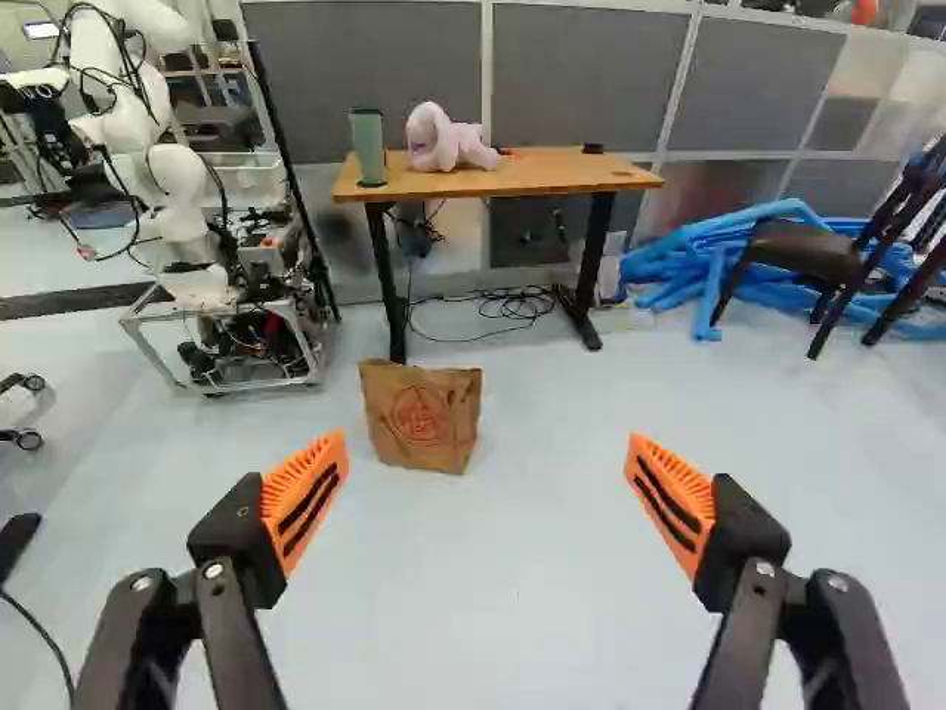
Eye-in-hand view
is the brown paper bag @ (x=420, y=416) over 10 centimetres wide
Yes.

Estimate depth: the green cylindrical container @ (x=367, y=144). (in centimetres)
About 102.8 centimetres.

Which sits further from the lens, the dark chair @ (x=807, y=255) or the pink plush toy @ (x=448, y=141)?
The dark chair.

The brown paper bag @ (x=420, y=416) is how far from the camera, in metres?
About 1.077 metres.

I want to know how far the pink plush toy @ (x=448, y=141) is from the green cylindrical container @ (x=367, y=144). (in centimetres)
About 26.1 centimetres.

